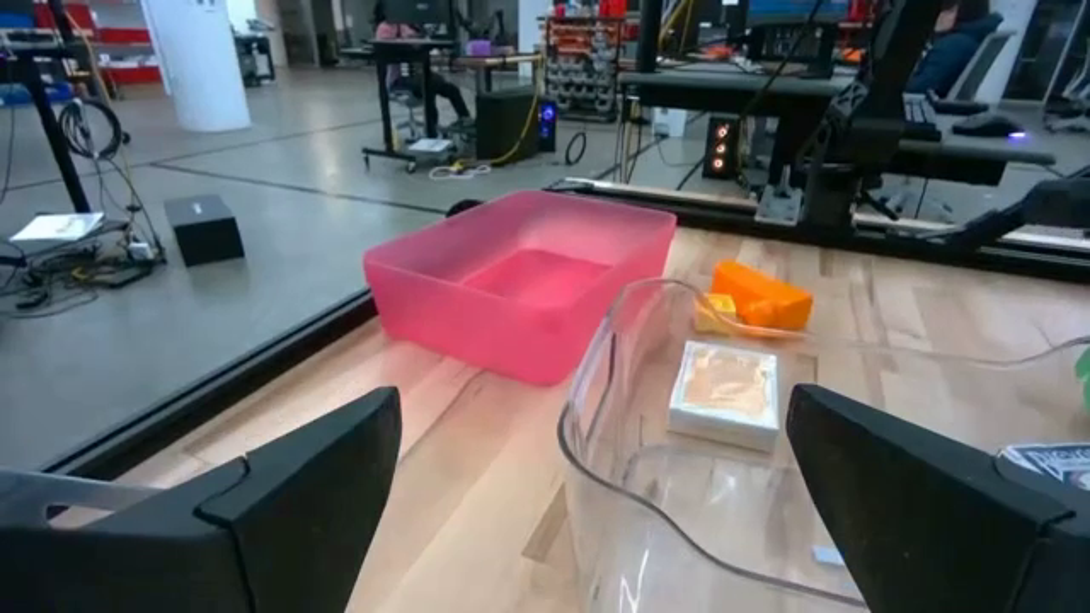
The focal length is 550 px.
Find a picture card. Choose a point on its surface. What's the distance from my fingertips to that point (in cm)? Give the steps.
Where the fingertips would meet: pixel (601, 408), depth ≈ 11.0 cm
Picture card: pixel (729, 390), depth ≈ 36.0 cm
Ahead = object depth − fingertip depth = 36.0 − 11.0 = 25.0 cm
Right of the fingertips ≈ 10.7 cm
Down from the fingertips ≈ 3.2 cm
Straight-line distance = √(ahead² + right² + down²) = √(25.0² + 10.7² + 3.2²) = 27.4 cm
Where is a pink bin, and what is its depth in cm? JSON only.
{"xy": [520, 280], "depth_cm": 57.0}
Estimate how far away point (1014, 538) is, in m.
0.061
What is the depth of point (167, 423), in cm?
33.3
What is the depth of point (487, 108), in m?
4.347
